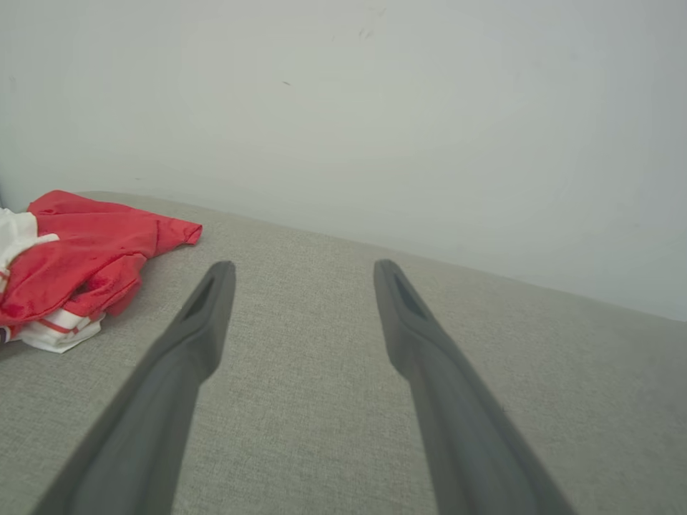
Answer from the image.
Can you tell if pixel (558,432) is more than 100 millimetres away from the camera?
Yes.
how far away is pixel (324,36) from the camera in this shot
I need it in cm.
52.8 centimetres, roughly.
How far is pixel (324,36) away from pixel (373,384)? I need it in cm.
I'd say 50.9 centimetres.
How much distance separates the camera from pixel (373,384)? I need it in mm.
Roughly 280 millimetres.
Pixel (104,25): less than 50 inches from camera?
Yes.
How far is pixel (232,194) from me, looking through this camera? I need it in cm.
Somewhere near 66.7 centimetres.
